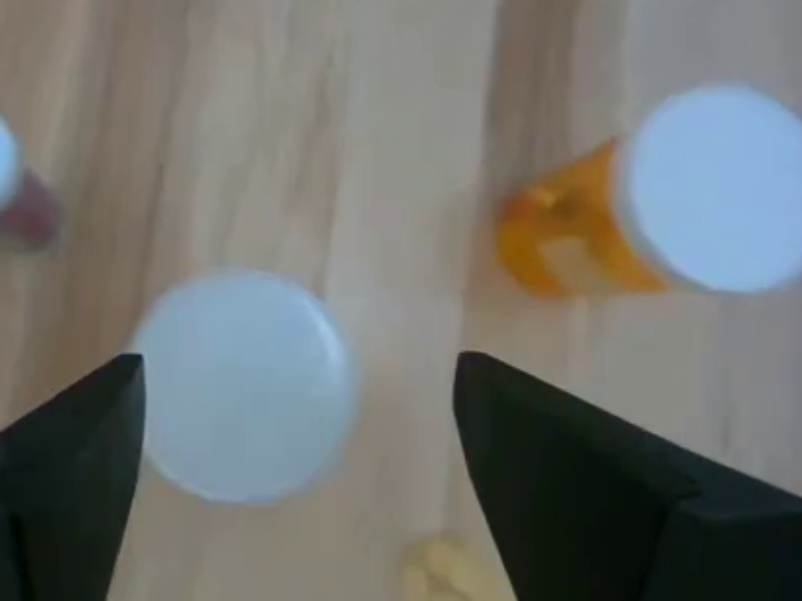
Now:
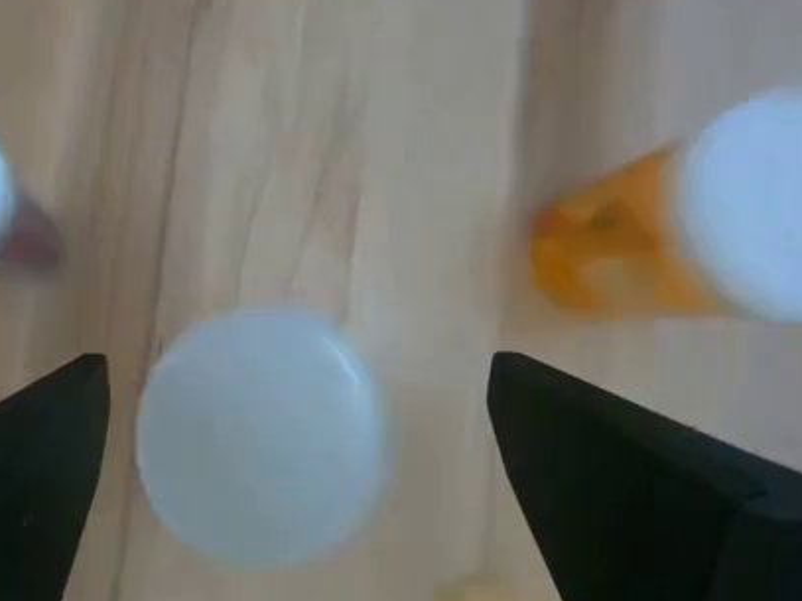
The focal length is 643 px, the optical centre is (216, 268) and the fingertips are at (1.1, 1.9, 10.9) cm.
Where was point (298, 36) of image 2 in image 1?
[284, 28]
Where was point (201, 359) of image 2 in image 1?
[181, 320]
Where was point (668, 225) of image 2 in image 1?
[616, 207]
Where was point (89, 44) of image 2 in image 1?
[88, 32]
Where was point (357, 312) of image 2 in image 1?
[333, 291]
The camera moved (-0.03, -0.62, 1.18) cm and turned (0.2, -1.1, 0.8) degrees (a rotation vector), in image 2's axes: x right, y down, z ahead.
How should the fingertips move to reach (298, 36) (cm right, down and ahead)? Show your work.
In image 1: (284, 28)
Lens distortion: small
With the camera's turn undone = (284, 28) rotated by (-0.2, 1.1, -0.8) degrees = (293, 29)
Shift in y = 29 - 36 = -7 px, too small to triangulate
Depth ~ 19.6 cm
Right of the camera = (x - centre x) * depth / focal length = (298 - 216) * 19.6 / 643 = 2.5 cm
Down from the camera = (y - centre y) * depth / focal length = (36 - 268) * 19.6 / 643 = -7.1 cm
Offset = (right, down, depth) - fingertips = (2.5, -7.1, 19.6) - (1.1, 1.9, 10.9) = (1.4, -9.0, 8.7) cm
Between the fingers? no
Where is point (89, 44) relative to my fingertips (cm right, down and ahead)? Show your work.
In image 1: (88, 32)
Lens distortion: small
With the camera's turn undone = (88, 32) rotated by (-0.2, 1.1, -0.8) degrees = (98, 37)
Shift in x = 98 - 89 = 9 px, too small to triangulate
Depth ~ 19.3 cm
Right of the camera = (x - centre x) * depth / focal length = (89 - 216) * 19.3 / 643 = -3.8 cm
Down from the camera = (y - centre y) * depth / focal length = (44 - 268) * 19.3 / 643 = -6.7 cm
Offset = (right, down, depth) - fingertips = (-3.8, -6.7, 19.3) - (1.1, 1.9, 10.9) = (-4.9, -8.6, 8.4) cm
Between the fingers? no
